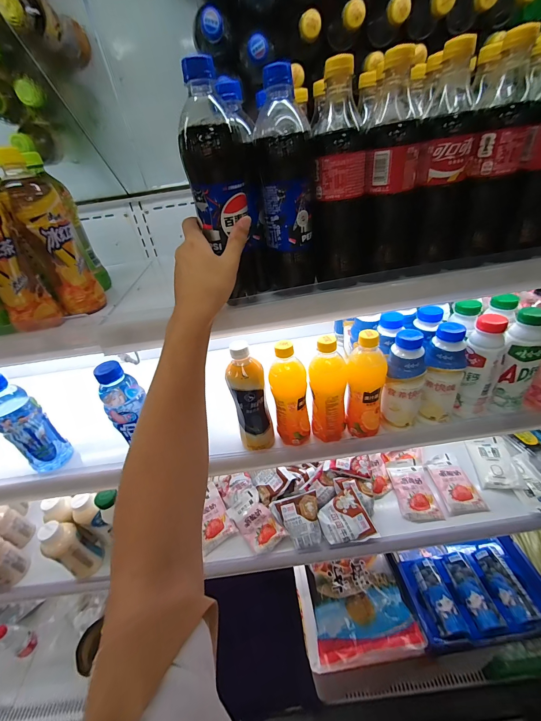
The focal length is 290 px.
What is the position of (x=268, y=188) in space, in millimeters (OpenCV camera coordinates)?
(-2, -201, 340)

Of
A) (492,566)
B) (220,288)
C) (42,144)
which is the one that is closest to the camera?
(220,288)

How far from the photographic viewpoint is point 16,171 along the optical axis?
37.7cm

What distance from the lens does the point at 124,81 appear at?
0.605 meters

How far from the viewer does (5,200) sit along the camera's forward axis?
0.370 m

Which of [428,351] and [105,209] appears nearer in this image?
[428,351]

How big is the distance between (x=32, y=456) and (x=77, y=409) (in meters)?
0.542

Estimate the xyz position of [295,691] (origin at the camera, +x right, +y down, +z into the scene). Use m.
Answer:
(0.066, 0.859, 0.754)

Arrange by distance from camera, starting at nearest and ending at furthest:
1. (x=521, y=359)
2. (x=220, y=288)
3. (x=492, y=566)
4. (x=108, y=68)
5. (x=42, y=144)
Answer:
(x=220, y=288) → (x=521, y=359) → (x=42, y=144) → (x=108, y=68) → (x=492, y=566)

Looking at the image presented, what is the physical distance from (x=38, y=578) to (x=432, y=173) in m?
1.117

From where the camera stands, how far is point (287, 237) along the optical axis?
364 millimetres

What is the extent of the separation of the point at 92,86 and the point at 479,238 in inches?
31.01

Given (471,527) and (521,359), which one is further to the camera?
(471,527)

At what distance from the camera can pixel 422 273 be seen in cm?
42.0

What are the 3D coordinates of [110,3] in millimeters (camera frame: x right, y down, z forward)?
(-295, -658, 535)

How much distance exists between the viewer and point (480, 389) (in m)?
0.494

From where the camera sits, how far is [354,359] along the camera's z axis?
46.1 cm

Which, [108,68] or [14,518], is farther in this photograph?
[14,518]

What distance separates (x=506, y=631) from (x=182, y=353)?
81.5 centimetres

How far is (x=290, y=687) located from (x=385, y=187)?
113.6 cm

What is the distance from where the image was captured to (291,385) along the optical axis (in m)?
0.465

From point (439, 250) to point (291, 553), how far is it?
0.647 m

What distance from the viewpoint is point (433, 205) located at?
0.369m
